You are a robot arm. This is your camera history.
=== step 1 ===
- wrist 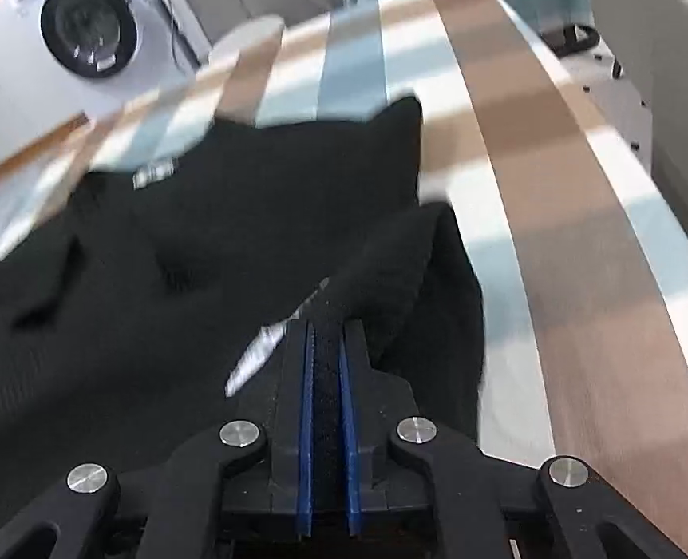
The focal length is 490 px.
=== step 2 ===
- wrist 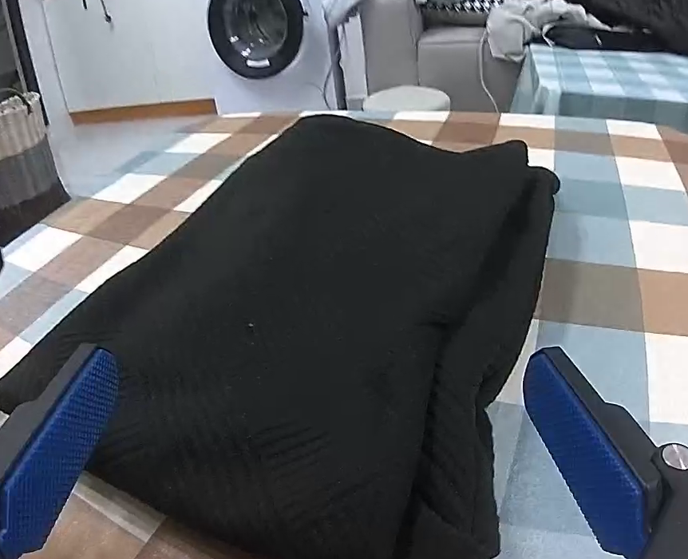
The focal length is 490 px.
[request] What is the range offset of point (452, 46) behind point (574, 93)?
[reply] 66.4cm
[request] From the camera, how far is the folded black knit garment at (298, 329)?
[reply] 25.6cm
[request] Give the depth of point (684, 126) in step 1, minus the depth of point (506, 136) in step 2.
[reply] -19.8cm
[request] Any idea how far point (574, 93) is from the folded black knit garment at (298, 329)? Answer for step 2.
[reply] 102.5cm
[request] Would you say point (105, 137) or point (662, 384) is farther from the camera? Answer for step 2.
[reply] point (105, 137)
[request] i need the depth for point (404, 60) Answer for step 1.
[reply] 41.7cm
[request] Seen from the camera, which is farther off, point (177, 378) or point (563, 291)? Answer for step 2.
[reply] point (563, 291)
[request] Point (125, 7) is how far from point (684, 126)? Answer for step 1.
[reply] 213.4cm
